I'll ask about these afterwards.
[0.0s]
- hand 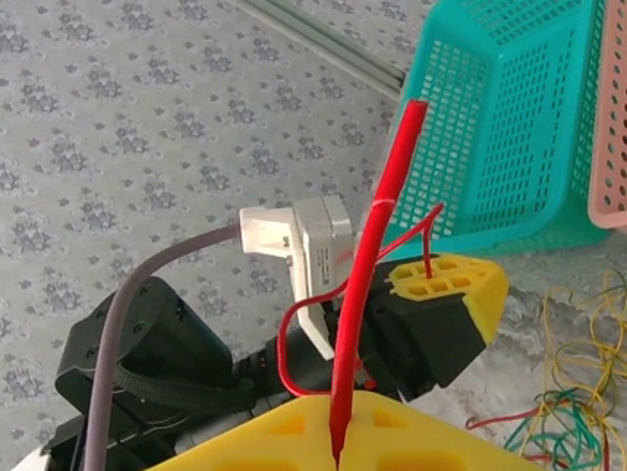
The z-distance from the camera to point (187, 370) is 11.3 in.
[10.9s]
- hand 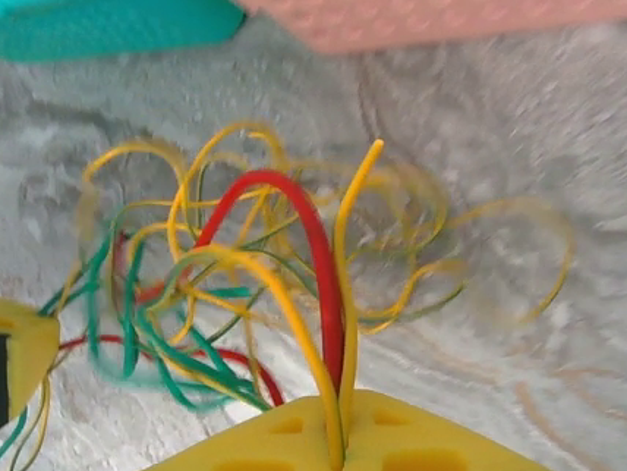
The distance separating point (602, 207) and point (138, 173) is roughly 9.1 in.
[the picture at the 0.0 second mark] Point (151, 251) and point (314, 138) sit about 12.6 in from each other.
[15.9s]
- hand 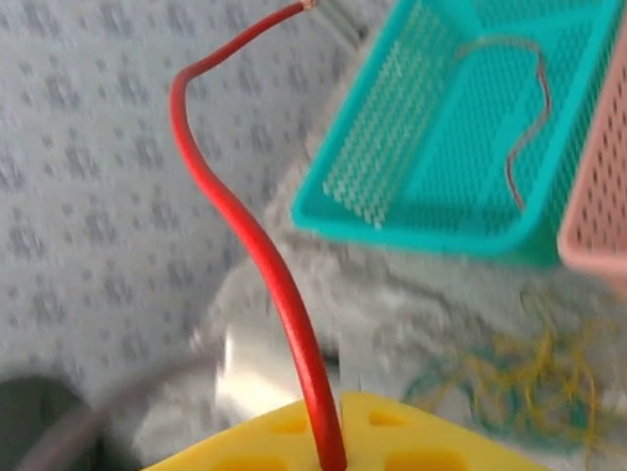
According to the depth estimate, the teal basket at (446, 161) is 23.2 in from the camera.
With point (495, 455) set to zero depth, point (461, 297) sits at 16.8 in.
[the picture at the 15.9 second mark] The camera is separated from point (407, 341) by 20.3 in.
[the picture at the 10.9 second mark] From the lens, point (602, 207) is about 7.5 in away.
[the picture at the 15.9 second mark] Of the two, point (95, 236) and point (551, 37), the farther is point (95, 236).
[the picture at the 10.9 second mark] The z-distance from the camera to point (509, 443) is 7.5 in.
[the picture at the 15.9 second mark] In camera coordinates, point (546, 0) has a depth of 22.4 in.
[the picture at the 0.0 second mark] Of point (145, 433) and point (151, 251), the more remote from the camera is point (151, 251).
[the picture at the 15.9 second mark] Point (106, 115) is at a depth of 28.6 in.
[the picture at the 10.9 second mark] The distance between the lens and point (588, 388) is 7.2 in.
